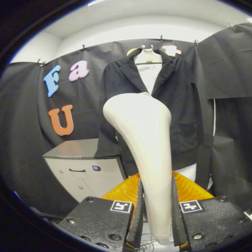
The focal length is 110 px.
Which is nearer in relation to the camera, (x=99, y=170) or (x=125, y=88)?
(x=125, y=88)

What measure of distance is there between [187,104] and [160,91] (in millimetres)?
134

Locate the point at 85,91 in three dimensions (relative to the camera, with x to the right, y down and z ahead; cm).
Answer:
(-37.1, -33.2, 88.7)

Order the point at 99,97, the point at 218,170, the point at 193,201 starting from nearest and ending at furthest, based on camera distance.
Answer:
1. the point at 193,201
2. the point at 99,97
3. the point at 218,170

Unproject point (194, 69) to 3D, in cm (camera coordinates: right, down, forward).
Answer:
(62.7, -66.7, 84.1)

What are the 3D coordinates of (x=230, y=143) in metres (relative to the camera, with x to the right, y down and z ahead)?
(0.868, 0.172, 0.645)

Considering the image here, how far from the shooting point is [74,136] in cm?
97.5

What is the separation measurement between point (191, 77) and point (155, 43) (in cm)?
77.6

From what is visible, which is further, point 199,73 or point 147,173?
point 199,73

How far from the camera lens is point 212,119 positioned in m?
0.820

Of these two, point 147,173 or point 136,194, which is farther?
point 147,173

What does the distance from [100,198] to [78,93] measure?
99.2 centimetres

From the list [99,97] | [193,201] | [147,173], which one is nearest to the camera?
[193,201]

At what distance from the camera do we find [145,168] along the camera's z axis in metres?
0.111

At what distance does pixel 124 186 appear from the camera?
10.0cm

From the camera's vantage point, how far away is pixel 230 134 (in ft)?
2.094

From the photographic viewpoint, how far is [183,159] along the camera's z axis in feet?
1.420

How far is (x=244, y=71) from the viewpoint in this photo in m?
0.303

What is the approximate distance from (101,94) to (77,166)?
430 mm

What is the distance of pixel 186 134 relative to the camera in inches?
16.53

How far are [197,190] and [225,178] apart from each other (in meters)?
1.127

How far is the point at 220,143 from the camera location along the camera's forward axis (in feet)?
2.557

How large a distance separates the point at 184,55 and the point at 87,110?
1104 millimetres
